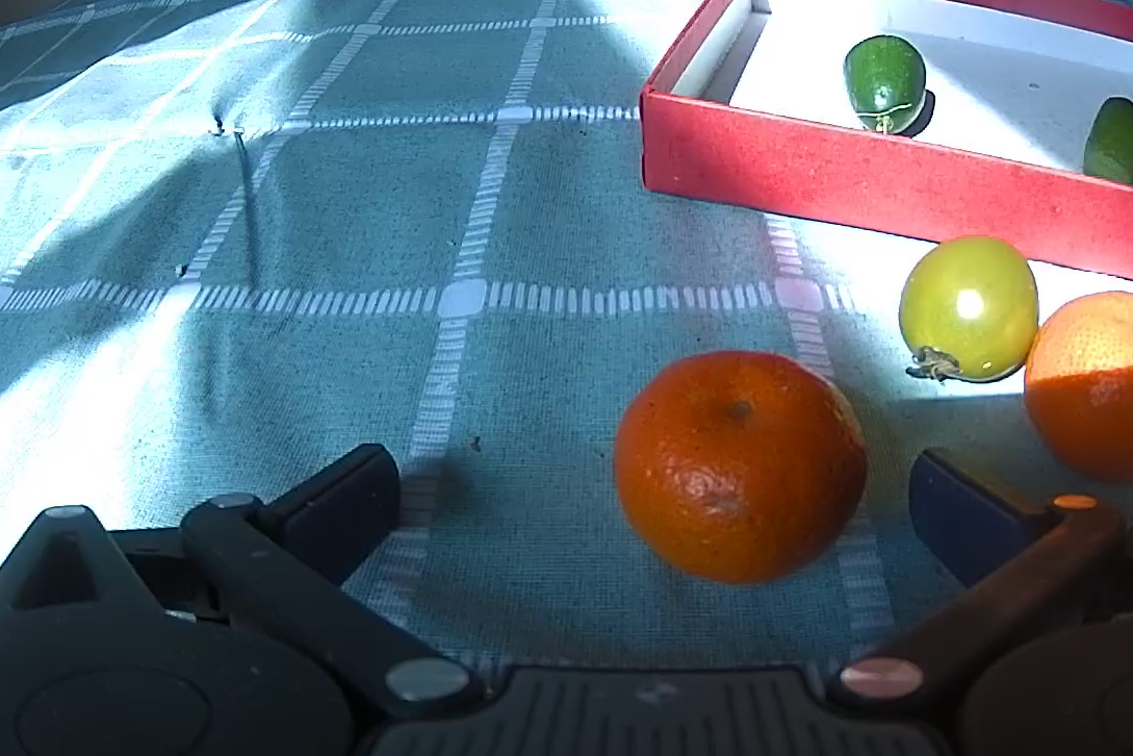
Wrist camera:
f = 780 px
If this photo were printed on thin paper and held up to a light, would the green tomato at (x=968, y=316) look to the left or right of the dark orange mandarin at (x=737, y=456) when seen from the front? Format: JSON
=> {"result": "right"}
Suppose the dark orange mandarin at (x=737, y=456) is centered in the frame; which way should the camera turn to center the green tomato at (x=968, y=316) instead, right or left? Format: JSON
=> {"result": "right"}
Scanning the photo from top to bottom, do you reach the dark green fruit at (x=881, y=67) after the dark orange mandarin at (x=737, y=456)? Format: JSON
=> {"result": "no"}
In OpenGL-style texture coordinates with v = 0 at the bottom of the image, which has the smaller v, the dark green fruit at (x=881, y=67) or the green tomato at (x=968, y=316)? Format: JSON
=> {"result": "the green tomato"}
